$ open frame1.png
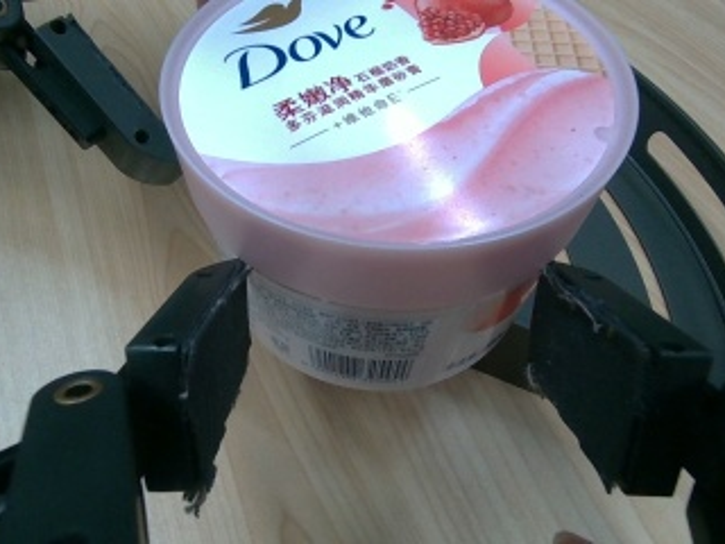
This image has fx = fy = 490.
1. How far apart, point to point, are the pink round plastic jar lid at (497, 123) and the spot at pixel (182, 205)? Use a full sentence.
The estimated distance from the spot at pixel (182, 205) to the pink round plastic jar lid at (497, 123) is 7.1 in.
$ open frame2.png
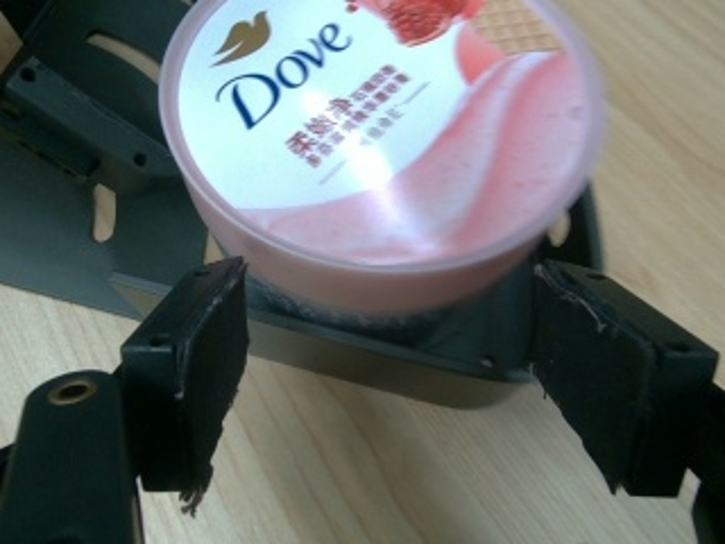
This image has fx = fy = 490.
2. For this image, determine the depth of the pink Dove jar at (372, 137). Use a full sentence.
From the lens, the pink Dove jar at (372, 137) is about 3.4 in away.
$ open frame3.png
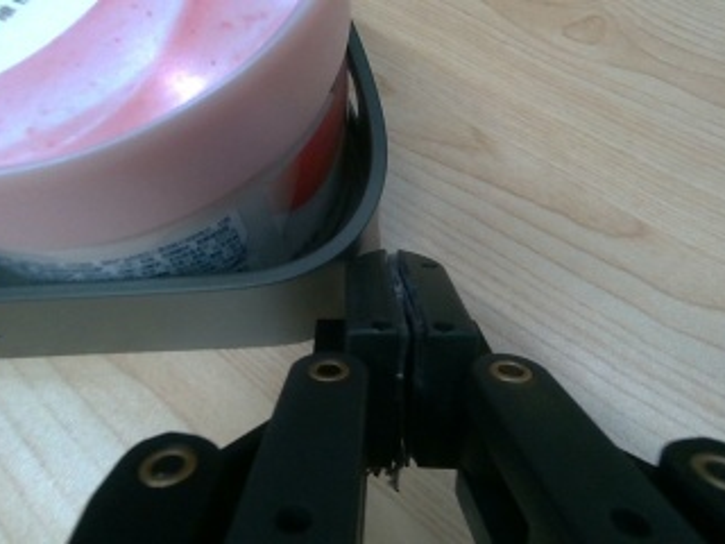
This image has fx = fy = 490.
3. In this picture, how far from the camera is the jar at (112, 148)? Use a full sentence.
From the viewpoint of this photo, the jar at (112, 148) is 2.4 in away.
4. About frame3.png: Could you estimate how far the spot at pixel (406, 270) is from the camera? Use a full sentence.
The camera sees the spot at pixel (406, 270) at a depth of 3.7 in.
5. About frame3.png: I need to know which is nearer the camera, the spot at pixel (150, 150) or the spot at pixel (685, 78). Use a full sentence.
Comparing how far the spot at pixel (150, 150) and the spot at pixel (685, 78) are from the camera, the nearer is the spot at pixel (150, 150).
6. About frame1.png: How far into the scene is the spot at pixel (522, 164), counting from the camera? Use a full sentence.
The depth at the spot at pixel (522, 164) is 3.0 in.
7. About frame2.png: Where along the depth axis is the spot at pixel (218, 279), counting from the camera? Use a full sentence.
The range from the camera to the spot at pixel (218, 279) is 3.2 in.
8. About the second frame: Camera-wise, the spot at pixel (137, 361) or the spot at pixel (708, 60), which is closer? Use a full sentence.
Comparing the spot at pixel (137, 361) and the spot at pixel (708, 60), the smaller distance from the camera belongs to the spot at pixel (137, 361).
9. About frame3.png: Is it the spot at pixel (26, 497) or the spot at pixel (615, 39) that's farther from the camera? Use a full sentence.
Of the spot at pixel (26, 497) and the spot at pixel (615, 39), the more distant from the viewpoint is the spot at pixel (615, 39).
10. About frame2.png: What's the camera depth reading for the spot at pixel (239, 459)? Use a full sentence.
Seen from the camera, the spot at pixel (239, 459) lies at a depth of 5.6 in.
